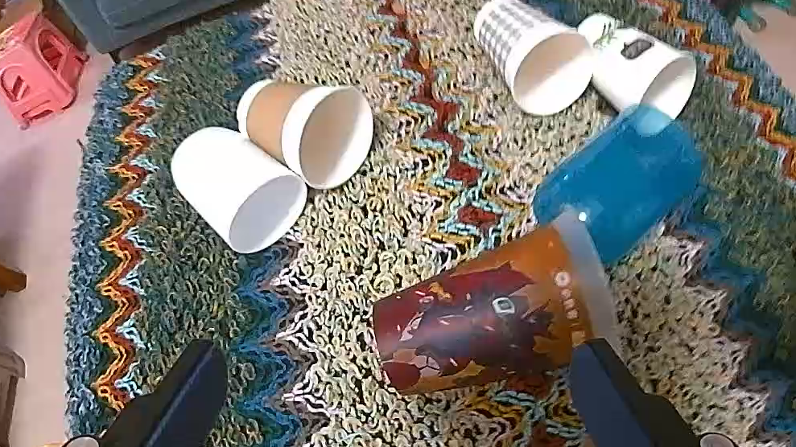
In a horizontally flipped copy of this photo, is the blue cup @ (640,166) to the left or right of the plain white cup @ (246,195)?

left

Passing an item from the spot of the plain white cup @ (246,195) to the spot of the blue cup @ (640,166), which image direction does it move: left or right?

right

